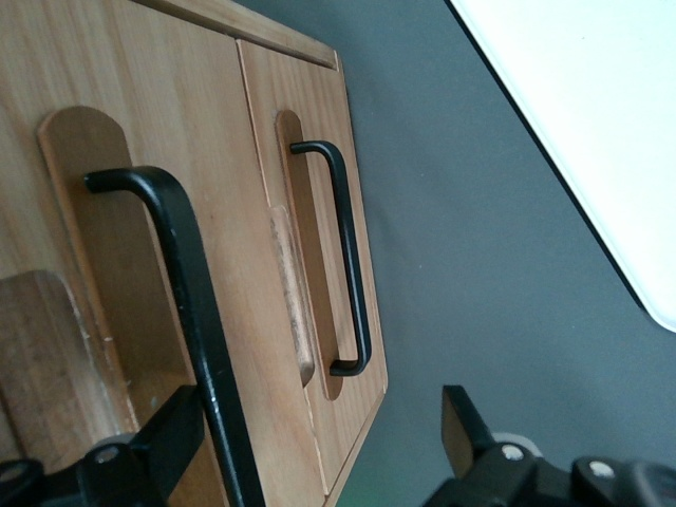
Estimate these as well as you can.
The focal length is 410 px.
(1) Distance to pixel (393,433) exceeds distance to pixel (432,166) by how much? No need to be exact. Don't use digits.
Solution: ten centimetres
